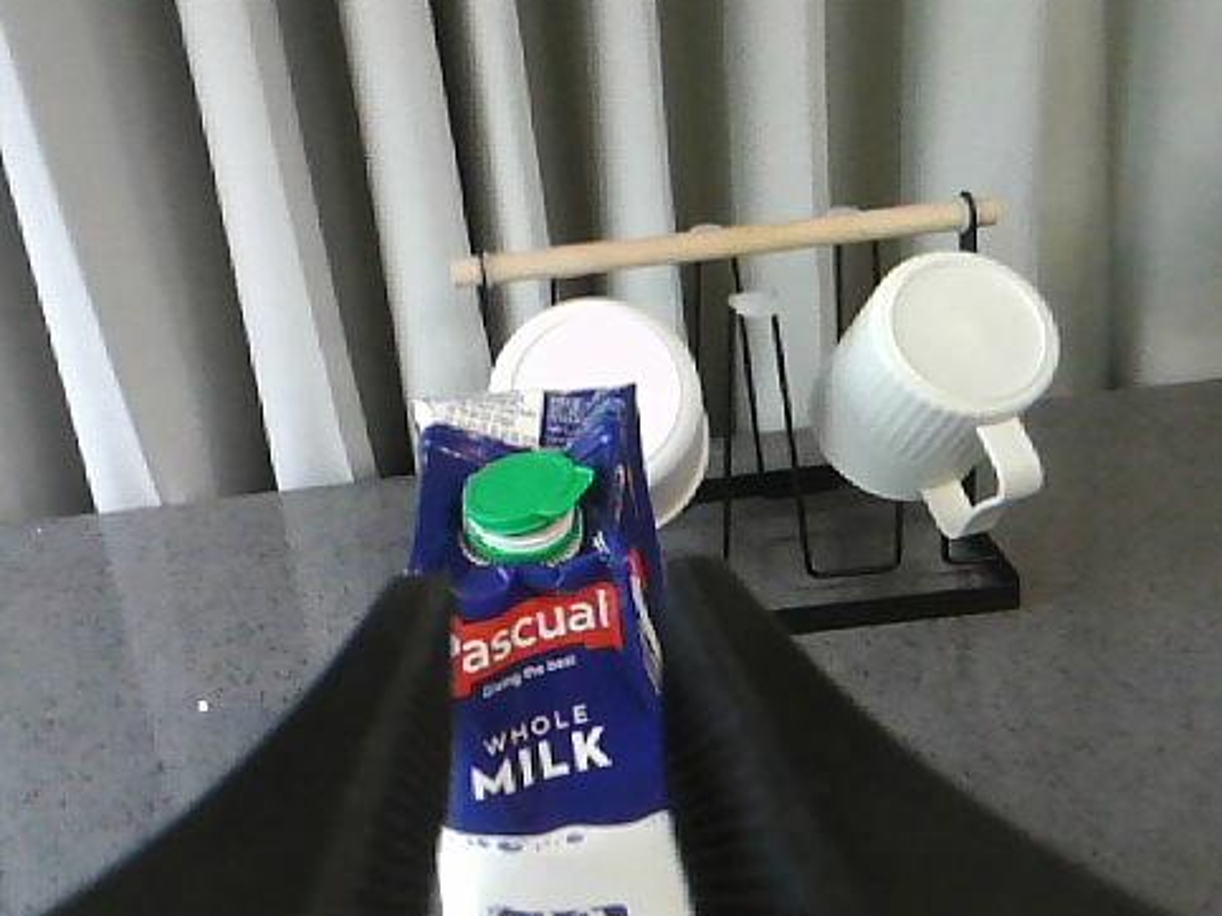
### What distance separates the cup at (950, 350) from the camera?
It's roughly 0.485m from the lens.

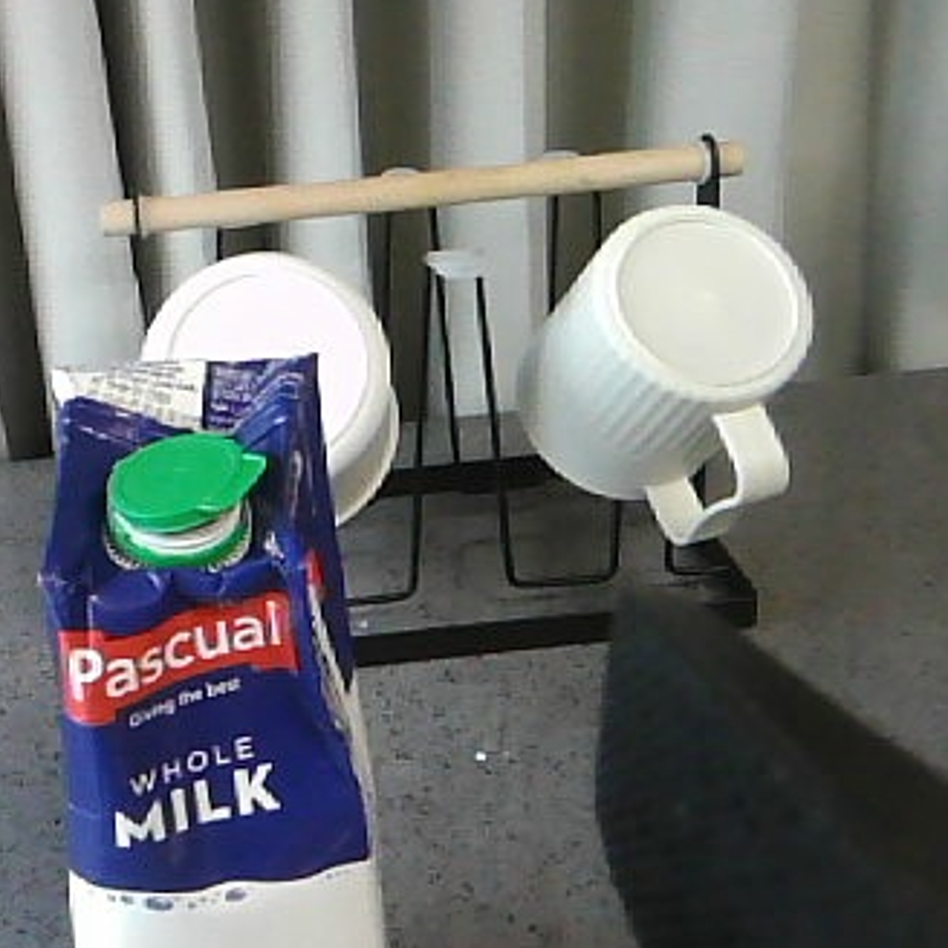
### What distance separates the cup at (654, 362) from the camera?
It's roughly 0.464m from the lens.

